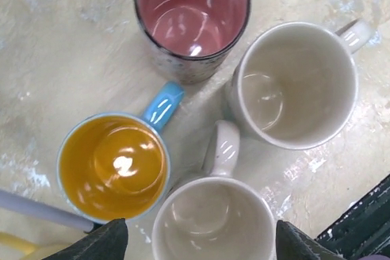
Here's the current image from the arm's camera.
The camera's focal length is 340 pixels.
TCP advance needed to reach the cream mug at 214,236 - 0.12 m
